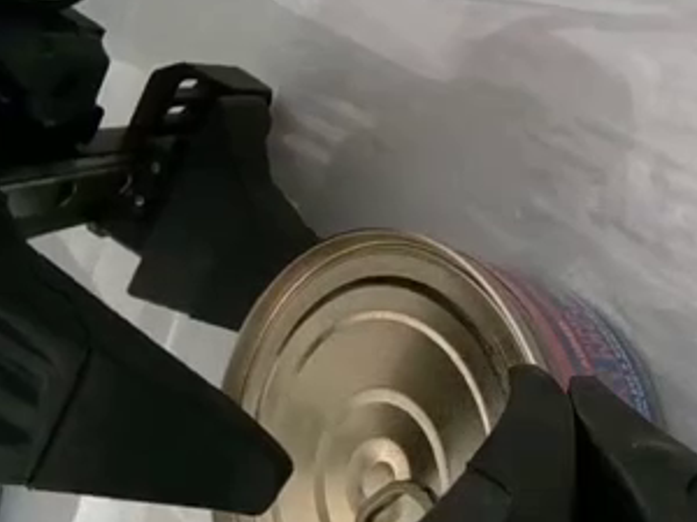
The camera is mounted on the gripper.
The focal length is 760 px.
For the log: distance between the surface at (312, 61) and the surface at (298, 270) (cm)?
approx 8.6 cm
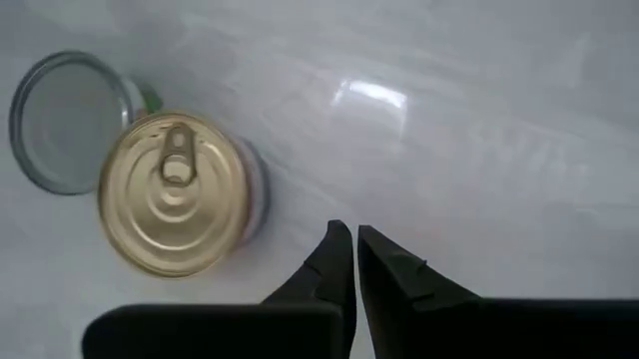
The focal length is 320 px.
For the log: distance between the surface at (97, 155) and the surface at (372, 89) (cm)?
approx 18.9 cm
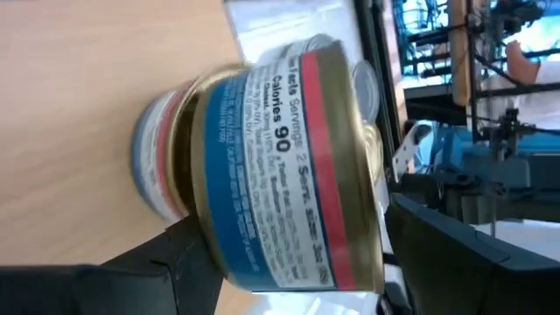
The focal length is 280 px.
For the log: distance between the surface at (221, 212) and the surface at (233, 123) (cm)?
approx 2.5 cm
